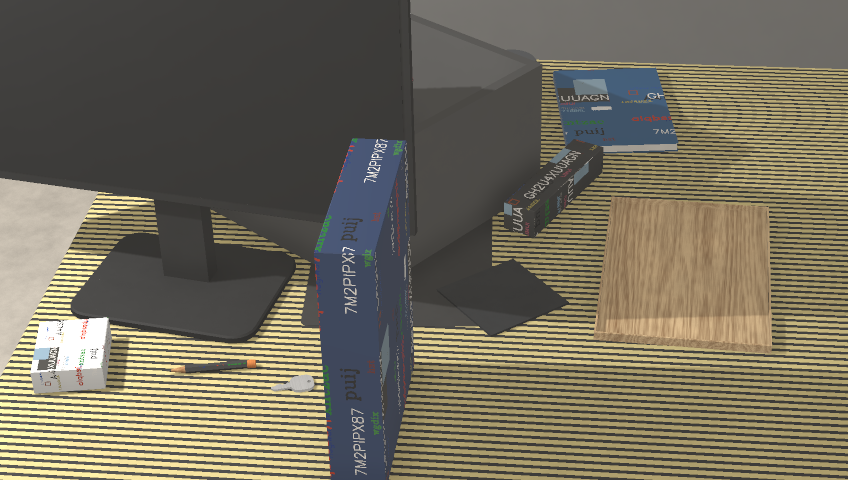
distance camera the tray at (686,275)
6.0 ft
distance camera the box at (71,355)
5.6 ft
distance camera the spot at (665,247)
6.2 ft
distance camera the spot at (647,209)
6.4 ft
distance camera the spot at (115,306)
5.9 ft
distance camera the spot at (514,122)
6.3 ft
